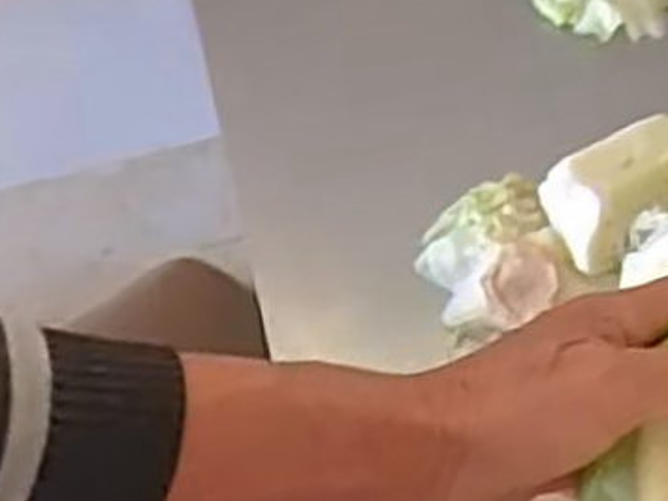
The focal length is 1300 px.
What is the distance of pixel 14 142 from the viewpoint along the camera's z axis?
837 mm

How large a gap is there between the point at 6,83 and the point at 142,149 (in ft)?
0.326

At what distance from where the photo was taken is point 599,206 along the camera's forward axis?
54.3cm

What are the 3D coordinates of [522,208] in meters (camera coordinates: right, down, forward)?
(0.084, -0.019, 0.577)

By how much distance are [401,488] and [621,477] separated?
0.237 ft

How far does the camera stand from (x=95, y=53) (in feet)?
2.623

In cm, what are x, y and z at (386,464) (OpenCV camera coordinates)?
(1.5, 6.1, 37.0)

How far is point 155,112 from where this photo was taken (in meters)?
0.841

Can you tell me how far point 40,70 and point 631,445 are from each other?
0.515 metres

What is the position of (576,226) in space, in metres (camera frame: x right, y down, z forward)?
(0.104, -0.010, 0.548)

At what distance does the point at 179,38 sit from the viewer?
802 mm

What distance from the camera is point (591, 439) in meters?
0.375

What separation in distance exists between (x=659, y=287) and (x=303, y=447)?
0.438 ft

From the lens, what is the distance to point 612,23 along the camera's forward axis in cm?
64.3

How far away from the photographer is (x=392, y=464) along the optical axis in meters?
0.370

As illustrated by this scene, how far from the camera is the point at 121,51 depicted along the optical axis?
31.59 inches

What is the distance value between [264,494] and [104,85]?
50.0 centimetres
